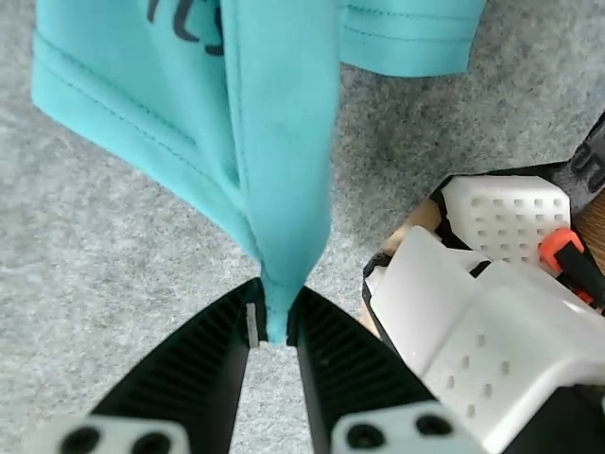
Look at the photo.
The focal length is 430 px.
Is the point at <362, 371> or is the point at <458, 381> the farther one from the camera?
Answer: The point at <458, 381>
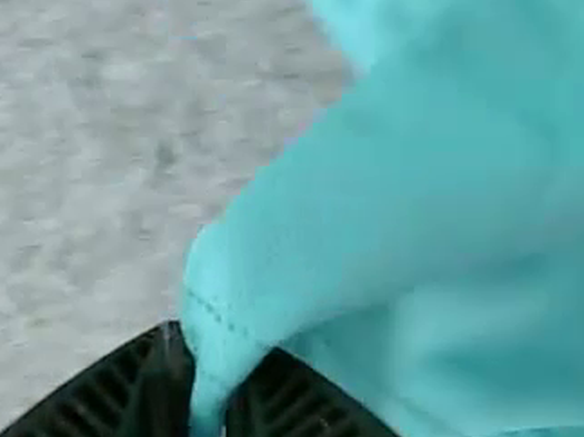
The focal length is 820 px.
Is the point at <161, 168> or is the point at <91, 405> the farther one from the camera?
Answer: The point at <161, 168>
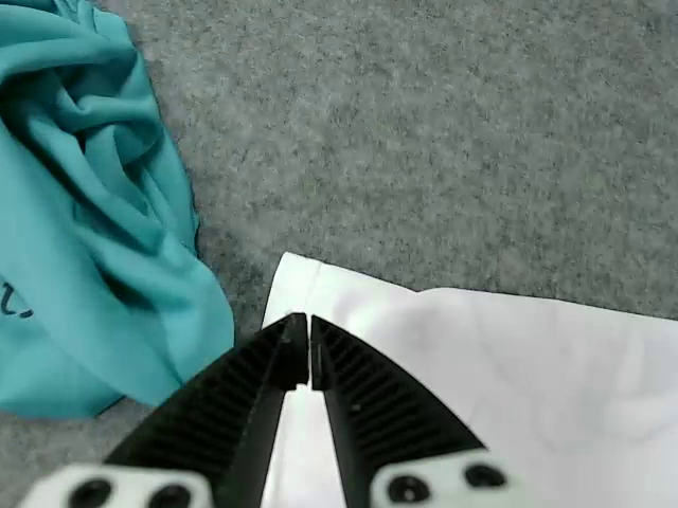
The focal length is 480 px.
Is the point at <541, 409> or is the point at <284, 110> the farther one from the camera?
Answer: The point at <284, 110>
